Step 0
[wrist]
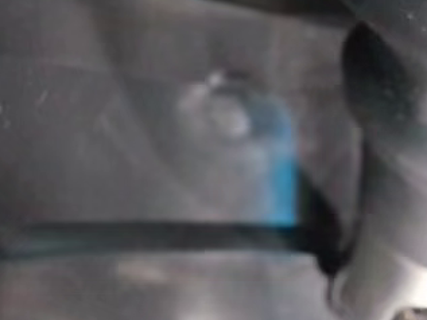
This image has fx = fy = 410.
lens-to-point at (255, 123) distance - 9 cm.
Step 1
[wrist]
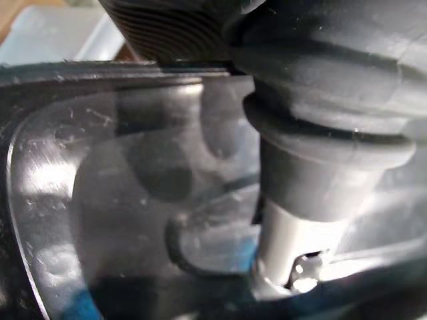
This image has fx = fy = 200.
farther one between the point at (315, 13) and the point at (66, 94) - The point at (66, 94).
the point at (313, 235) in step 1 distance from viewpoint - 10 cm.
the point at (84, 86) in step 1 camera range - 8 cm.
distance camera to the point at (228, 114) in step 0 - 9 cm.
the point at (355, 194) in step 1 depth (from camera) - 8 cm.
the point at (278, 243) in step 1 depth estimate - 11 cm.
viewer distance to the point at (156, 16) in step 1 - 9 cm.
